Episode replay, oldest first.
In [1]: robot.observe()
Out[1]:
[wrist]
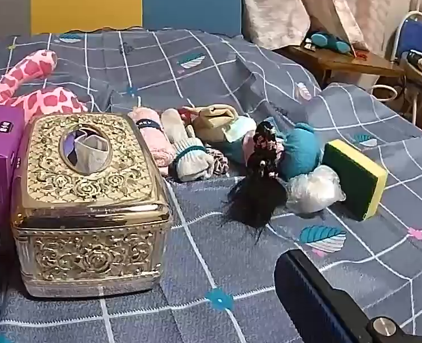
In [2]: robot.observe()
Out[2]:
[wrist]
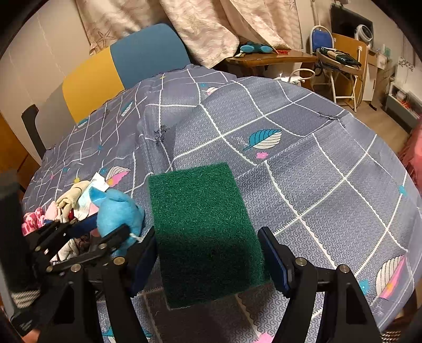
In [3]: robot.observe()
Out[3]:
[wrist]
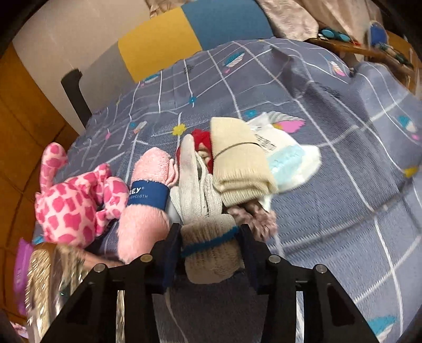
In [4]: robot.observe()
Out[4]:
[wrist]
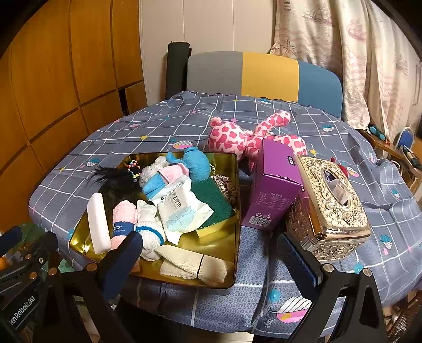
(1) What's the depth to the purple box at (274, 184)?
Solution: 20 cm
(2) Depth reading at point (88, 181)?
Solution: 38 cm
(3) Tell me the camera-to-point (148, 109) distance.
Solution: 80 cm
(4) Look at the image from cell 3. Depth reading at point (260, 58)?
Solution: 29 cm
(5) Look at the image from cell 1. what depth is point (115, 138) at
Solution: 31 cm
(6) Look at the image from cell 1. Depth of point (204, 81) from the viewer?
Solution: 78 cm
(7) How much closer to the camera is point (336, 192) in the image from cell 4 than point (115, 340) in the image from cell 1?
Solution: 7 cm
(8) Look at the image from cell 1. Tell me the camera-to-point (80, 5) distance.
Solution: 99 cm
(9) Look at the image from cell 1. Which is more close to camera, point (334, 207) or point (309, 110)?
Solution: point (334, 207)
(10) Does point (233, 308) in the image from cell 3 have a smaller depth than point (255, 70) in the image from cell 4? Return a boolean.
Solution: true
